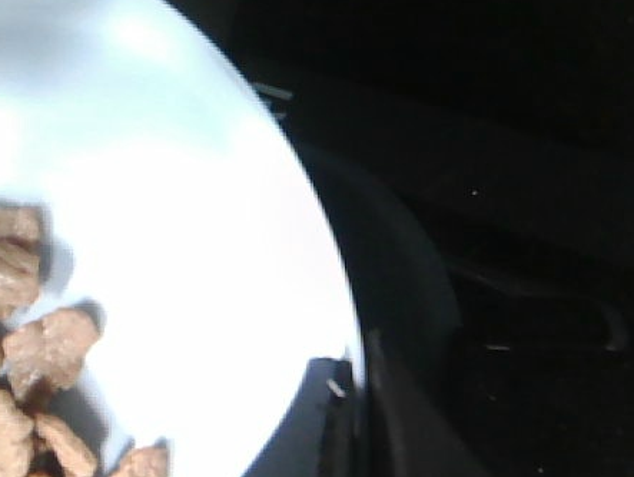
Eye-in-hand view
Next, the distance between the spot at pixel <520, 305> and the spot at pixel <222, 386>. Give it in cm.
7.4

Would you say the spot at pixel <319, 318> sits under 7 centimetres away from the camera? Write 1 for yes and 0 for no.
0

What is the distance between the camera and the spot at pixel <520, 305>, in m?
0.170

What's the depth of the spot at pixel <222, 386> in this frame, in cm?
14.3

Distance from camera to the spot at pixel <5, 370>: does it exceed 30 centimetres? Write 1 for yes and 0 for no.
0

